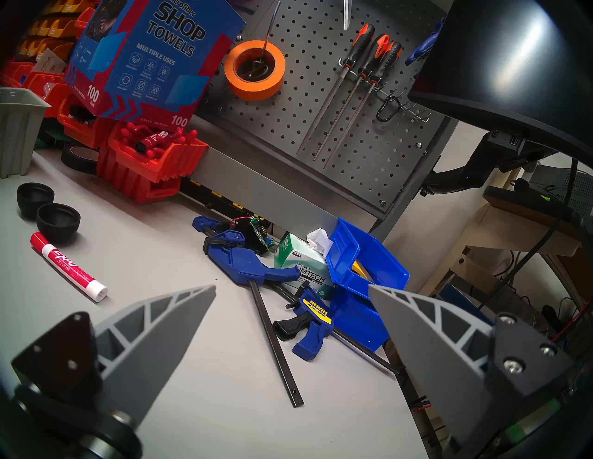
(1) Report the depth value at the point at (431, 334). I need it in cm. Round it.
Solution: Around 7cm
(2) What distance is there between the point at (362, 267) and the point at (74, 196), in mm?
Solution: Around 539mm
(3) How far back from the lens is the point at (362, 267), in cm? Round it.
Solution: Around 45cm
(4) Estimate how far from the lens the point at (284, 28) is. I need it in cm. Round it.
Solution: Around 42cm
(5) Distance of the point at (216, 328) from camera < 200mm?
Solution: Nope
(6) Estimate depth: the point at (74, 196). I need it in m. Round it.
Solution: Around 0.32m
